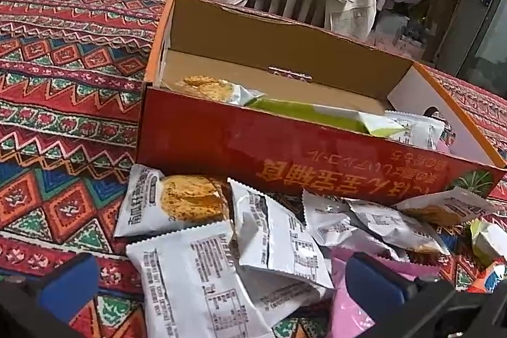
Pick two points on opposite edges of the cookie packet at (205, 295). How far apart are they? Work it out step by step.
True size: about 5.1 cm
Endpoints: (144, 310), (244, 287)
Size in pixels = sqrt((244 - 144)^2 + (310 - 287)^2) = 103 px
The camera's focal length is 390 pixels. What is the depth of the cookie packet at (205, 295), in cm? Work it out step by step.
Distance from the camera = focal length * true size / size in pixels = 390 * 5.1 / 103 = 19.3 cm
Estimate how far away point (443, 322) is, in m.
0.08
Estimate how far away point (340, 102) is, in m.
0.46
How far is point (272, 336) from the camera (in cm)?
18.5
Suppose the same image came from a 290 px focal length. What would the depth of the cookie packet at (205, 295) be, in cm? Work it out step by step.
Distance from the camera = focal length * true size / size in pixels = 290 * 5.1 / 103 = 14.4 cm
